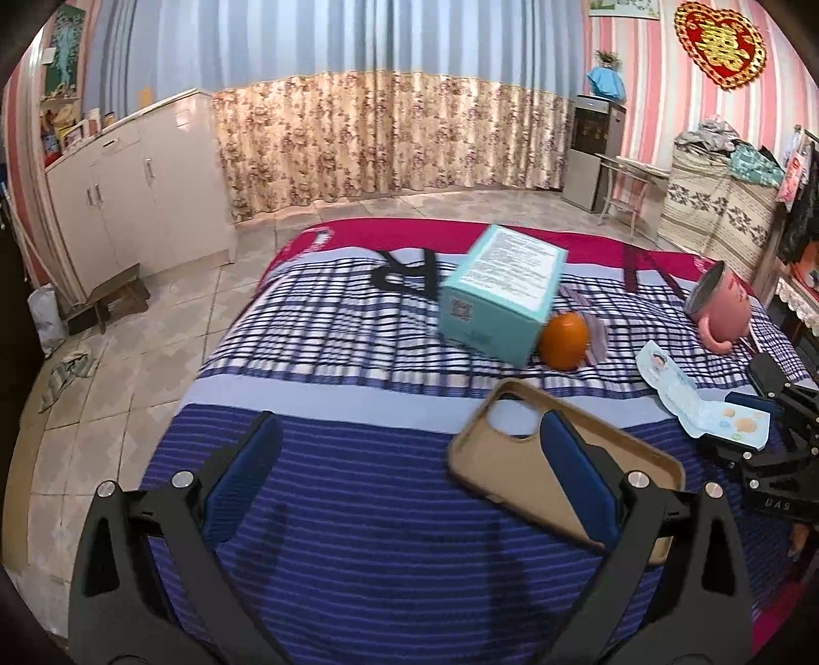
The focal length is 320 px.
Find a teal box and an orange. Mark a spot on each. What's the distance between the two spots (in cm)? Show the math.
Teal box: pixel (496, 301), depth ≈ 19.1 cm
Orange: pixel (564, 338), depth ≈ 19.8 cm
Difference in the image plane ≈ 5.7 cm
Depth difference = 19.8 - 19.1 = 0.7 cm
Total distance = √(difference in the image plane² + depth difference²) = √(5.7² + 0.7²) = 5.7 cm
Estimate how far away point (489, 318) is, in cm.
19.9
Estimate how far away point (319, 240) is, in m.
0.34
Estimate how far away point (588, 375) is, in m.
0.20
